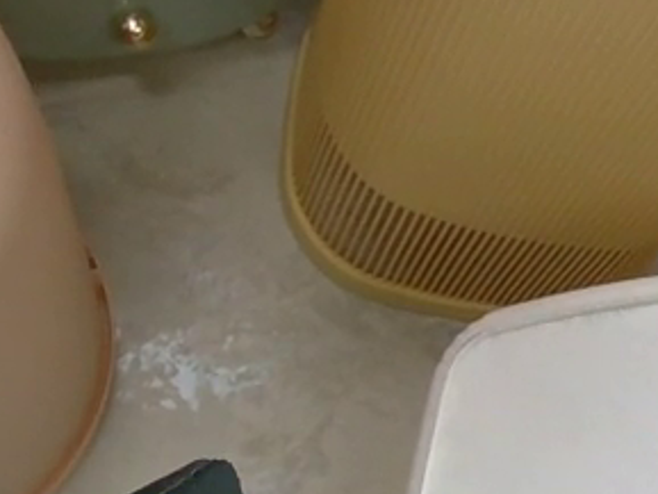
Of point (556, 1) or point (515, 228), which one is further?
point (515, 228)

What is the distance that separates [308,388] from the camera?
0.57 meters

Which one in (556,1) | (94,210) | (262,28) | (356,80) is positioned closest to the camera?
(556,1)

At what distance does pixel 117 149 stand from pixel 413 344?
0.666ft

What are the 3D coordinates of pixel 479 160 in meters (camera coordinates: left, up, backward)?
(-0.070, 0.040, -0.459)

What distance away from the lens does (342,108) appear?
496mm

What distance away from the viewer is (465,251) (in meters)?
0.53

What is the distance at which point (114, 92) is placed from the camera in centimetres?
62.8

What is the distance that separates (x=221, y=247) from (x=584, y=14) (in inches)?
11.65

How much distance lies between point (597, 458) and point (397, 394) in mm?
233

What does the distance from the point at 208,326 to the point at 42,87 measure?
0.556 feet

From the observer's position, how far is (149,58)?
641 mm

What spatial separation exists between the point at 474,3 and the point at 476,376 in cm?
15.0

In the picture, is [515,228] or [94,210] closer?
[515,228]

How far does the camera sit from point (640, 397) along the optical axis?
352mm

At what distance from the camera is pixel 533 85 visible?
40.2 cm

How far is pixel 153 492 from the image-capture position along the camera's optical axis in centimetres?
12.9

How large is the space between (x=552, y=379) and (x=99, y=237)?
30.2cm

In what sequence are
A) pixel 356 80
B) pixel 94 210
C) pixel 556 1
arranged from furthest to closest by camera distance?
pixel 94 210, pixel 356 80, pixel 556 1

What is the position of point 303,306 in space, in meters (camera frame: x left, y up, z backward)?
(0.012, -0.035, -0.591)

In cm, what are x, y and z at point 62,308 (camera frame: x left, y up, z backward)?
(10.3, -2.6, -43.2)

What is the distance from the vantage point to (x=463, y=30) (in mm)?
394
